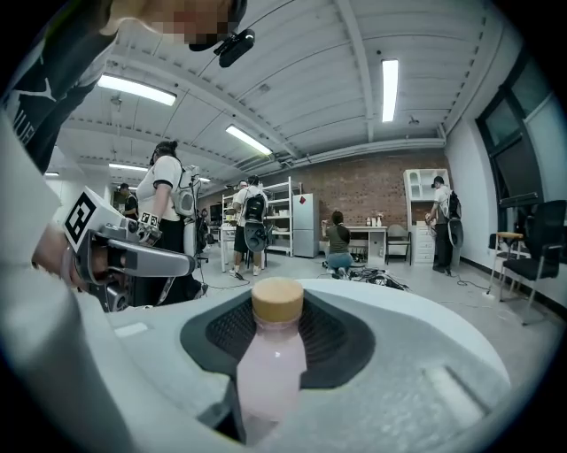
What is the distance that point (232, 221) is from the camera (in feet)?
14.633

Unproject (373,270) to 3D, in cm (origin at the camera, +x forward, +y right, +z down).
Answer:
(193.4, 153.9, 78.3)

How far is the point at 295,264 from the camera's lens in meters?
2.679

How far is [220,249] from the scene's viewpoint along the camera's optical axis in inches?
158.03

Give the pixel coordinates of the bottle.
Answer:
[270,353]

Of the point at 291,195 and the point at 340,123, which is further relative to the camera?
the point at 291,195

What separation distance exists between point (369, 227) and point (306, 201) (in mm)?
1466

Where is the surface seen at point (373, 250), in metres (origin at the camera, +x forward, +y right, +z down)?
(2.586, 2.011, 0.596)

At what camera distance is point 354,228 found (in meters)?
2.625

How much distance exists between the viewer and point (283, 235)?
3935 millimetres

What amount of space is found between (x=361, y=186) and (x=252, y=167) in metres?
3.137

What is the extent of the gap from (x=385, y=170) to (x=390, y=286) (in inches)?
106.37

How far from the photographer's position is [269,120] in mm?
2291

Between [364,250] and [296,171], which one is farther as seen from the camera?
[296,171]

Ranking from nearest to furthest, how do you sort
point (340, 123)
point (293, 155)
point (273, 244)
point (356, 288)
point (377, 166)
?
1. point (356, 288)
2. point (340, 123)
3. point (377, 166)
4. point (293, 155)
5. point (273, 244)

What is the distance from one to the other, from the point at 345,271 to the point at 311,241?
1.192m

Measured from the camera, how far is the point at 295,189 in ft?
12.551

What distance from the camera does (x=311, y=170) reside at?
3577 millimetres
